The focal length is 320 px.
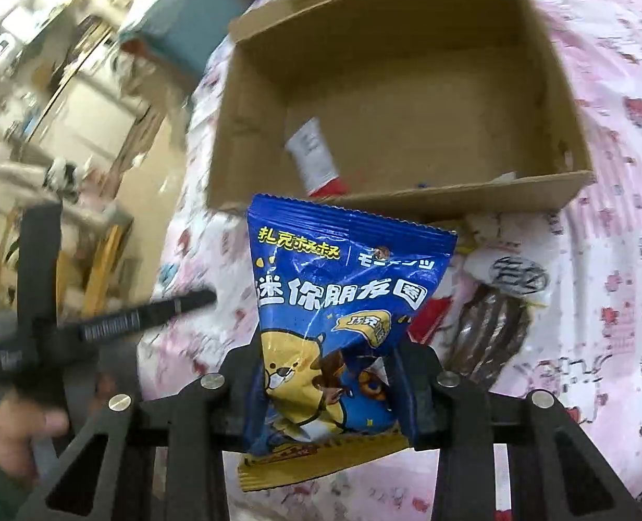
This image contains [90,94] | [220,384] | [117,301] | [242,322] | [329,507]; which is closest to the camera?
[220,384]

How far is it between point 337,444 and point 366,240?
0.068m

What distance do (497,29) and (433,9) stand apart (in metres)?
0.067

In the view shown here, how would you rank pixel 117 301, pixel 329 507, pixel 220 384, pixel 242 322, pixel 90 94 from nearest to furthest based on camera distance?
pixel 220 384, pixel 329 507, pixel 242 322, pixel 117 301, pixel 90 94

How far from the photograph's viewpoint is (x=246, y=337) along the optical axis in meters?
0.308

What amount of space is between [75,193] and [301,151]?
2327 millimetres

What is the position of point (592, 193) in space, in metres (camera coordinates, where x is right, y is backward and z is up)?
(0.211, -0.179, 0.047)

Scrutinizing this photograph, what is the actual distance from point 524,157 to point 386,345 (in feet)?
0.726

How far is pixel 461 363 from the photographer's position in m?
0.194

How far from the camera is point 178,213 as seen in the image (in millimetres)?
469

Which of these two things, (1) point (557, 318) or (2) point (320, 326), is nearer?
(2) point (320, 326)

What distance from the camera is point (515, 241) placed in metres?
0.214

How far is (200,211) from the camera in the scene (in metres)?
0.424

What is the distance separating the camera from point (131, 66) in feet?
2.266

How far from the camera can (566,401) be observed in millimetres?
150

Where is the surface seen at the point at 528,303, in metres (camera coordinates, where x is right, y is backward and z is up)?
(0.145, -0.191, -0.033)

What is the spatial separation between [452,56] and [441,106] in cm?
6.2

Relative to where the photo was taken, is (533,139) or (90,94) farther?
(90,94)

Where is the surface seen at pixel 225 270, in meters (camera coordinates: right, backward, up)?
(-0.109, -0.355, -0.013)

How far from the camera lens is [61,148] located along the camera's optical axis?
173.2 centimetres

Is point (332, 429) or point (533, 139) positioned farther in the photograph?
point (533, 139)

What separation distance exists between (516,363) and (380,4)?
305 millimetres

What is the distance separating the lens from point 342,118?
0.314 metres
